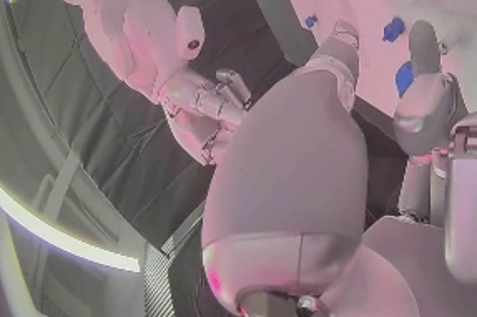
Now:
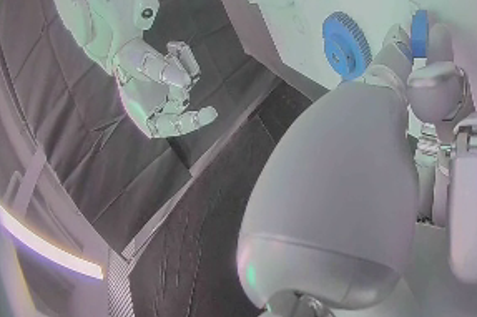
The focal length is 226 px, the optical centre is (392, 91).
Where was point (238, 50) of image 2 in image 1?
[275, 54]
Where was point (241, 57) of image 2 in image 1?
[278, 60]
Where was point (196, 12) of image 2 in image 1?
[233, 20]
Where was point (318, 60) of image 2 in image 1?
[383, 94]
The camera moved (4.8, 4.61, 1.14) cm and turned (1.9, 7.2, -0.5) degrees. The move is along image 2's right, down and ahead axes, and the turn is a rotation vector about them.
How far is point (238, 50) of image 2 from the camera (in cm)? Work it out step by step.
In image 1: (275, 54)
Lens distortion: too large to triangulate
Estimated depth ≈ 110.5 cm
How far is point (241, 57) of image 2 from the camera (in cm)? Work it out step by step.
In image 1: (278, 60)
Lens distortion: too large to triangulate
Estimated depth ≈ 114.2 cm
